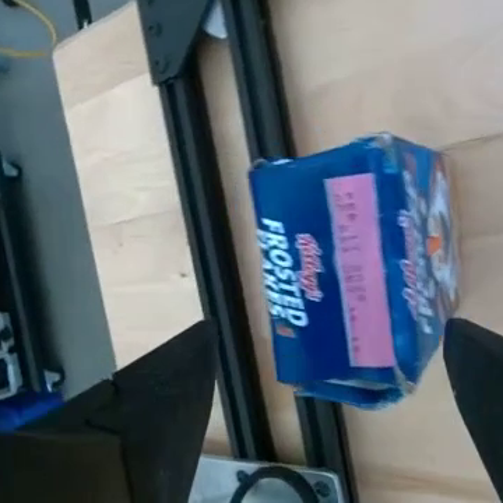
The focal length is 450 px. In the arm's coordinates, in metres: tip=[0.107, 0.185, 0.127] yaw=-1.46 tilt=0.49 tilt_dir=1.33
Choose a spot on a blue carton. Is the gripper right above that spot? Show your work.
Blue carton: at (352, 266)
Spot straight below the gripper: (353, 312)
Offset right in the picture ≈ -0.001 m
Offset up in the picture ≈ 0.012 m
Picture right, in the arm's axes = (cos(yaw), sin(yaw)) = (cos(-1.46), sin(-1.46)) = (0.111, -0.994)
Picture up, in the arm's axes = (-sin(yaw), cos(yaw)) = (0.994, 0.111)
Move = offset right · picture right + offset up · picture up = -0.001 · (0.111, -0.994) + 0.012 · (0.994, 0.111) = (0.012, 0.002) m
New position = tip + move = (0.107, 0.185) + (0.012, 0.002) = (0.119, 0.187) m
Distance to move = √(0.012² + 0.002²) = 0.012 m
Lined up (within 0.02 m)? 0.012 < 0.02, so yes
